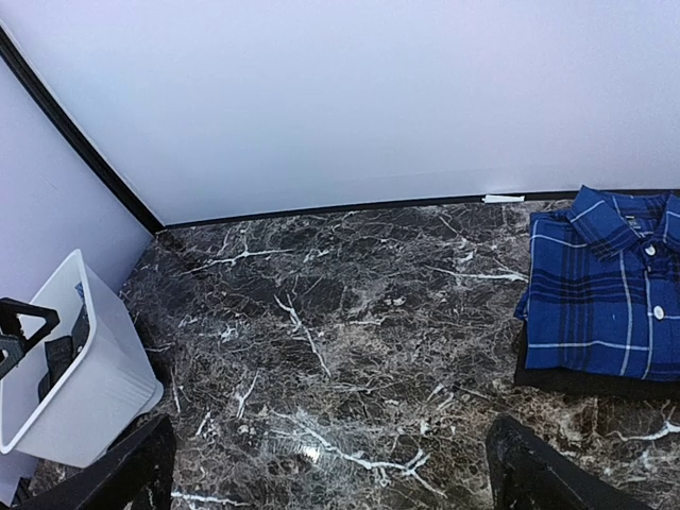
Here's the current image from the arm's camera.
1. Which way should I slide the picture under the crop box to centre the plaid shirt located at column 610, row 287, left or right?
left
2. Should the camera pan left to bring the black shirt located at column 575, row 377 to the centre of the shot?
no
